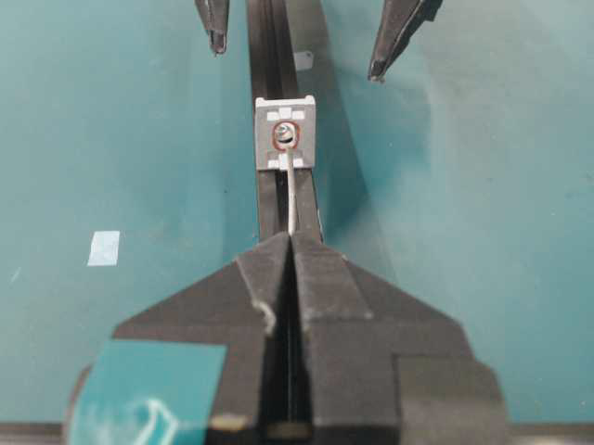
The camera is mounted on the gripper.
Input: Is the point at (460,207) at less than 50 centimeters from the camera?
Output: Yes
Input: Is the point at (87,228) at less than 33 centimeters from the camera?
Output: Yes
Input: Is the point at (185,399) at less than 3 centimeters from the camera?
Output: No
Input: Is the point at (354,195) at less than 60 centimeters from the camera?
Output: Yes
